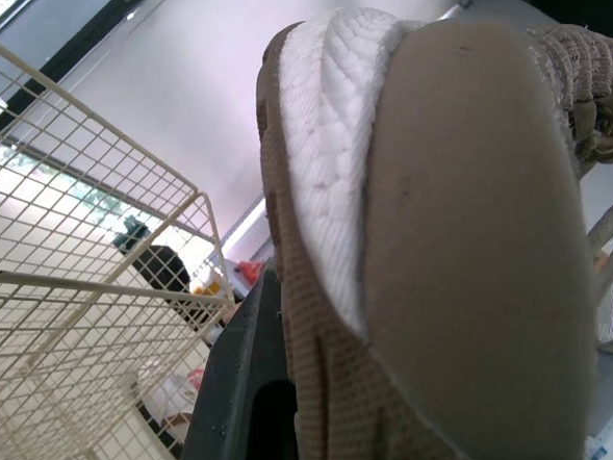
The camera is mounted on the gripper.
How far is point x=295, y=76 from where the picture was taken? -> Roughly 72 mm.
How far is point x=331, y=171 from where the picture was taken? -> Roughly 64 mm.
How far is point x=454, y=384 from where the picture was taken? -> Roughly 52 mm.
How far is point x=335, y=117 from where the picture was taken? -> Roughly 67 mm.
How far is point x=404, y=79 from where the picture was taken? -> Roughly 69 mm.
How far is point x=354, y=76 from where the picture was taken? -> Roughly 70 mm.
